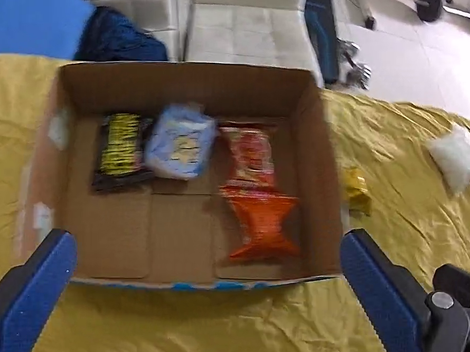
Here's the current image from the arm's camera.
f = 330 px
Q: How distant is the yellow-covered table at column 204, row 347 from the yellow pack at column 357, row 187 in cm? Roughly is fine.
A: 28
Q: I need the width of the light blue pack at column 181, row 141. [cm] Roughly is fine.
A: 8
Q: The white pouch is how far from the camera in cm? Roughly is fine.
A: 41
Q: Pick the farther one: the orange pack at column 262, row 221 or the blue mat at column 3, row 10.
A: blue mat
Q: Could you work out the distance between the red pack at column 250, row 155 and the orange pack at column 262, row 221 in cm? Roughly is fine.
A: 8
